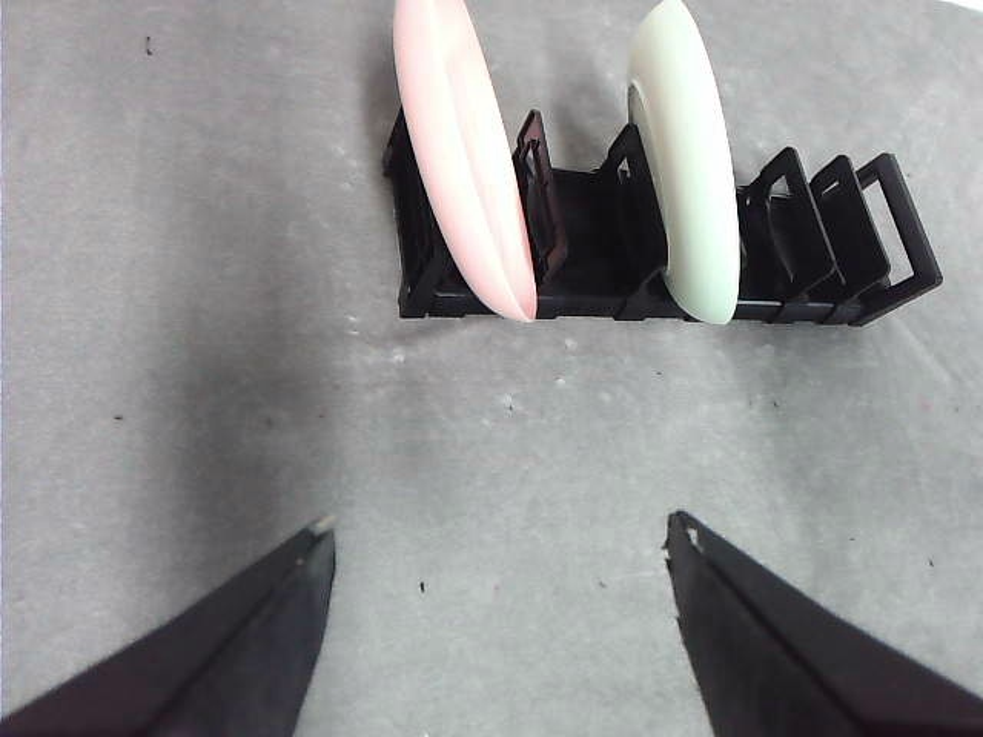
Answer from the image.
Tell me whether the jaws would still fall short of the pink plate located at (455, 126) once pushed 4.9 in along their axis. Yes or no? Yes
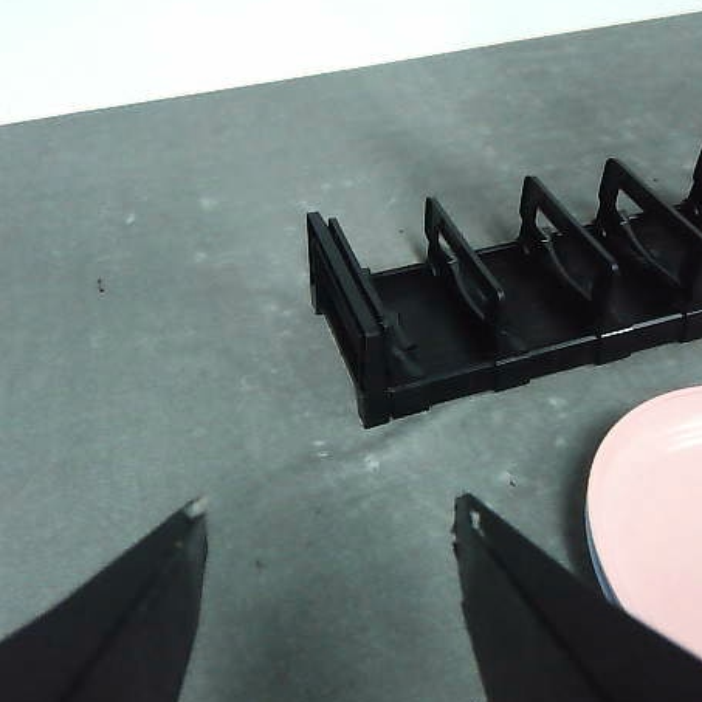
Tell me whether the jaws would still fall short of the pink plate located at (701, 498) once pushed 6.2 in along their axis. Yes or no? Yes
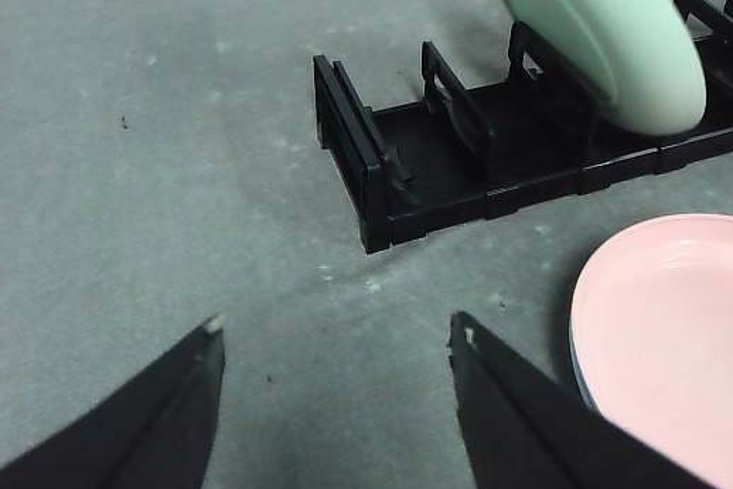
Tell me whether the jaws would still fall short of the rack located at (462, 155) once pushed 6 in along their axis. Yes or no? Yes
